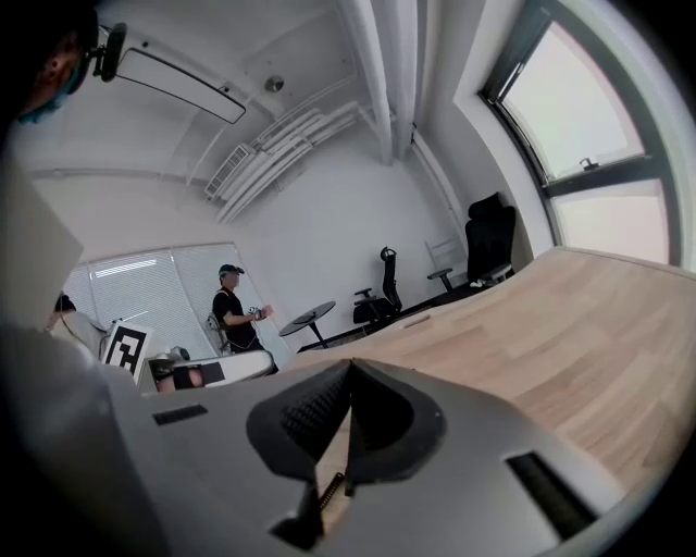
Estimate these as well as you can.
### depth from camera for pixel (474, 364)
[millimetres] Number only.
273

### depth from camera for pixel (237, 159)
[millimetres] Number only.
1519

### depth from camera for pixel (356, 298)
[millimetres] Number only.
2315

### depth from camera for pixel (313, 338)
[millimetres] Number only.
2612

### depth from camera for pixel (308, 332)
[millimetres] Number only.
2604

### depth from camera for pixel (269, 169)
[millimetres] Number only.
1884

